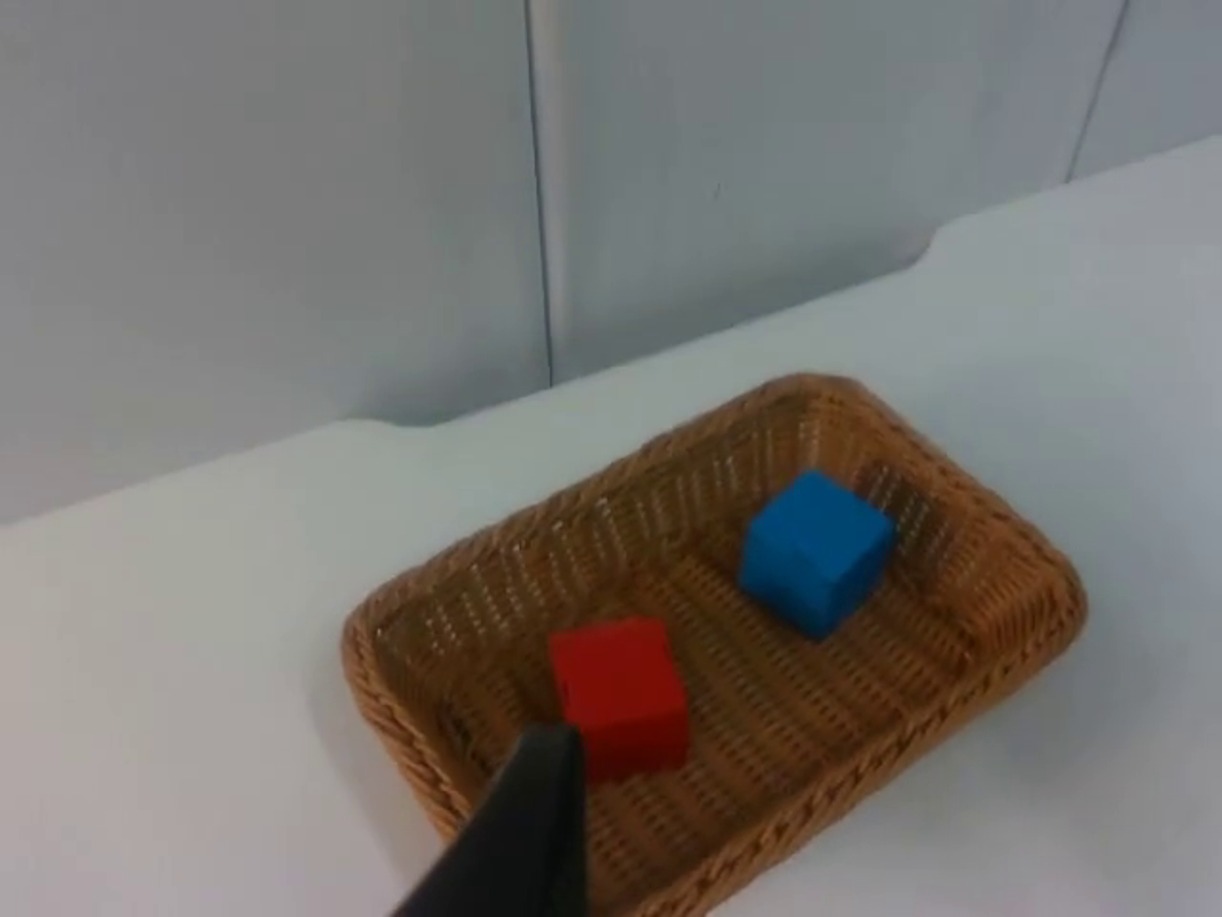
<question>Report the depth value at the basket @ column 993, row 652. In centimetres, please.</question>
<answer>53.7</answer>
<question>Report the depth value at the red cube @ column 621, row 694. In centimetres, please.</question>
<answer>48.6</answer>
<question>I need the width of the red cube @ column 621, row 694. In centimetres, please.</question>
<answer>5.1</answer>
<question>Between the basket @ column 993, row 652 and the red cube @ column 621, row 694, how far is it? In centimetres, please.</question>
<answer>17.8</answer>
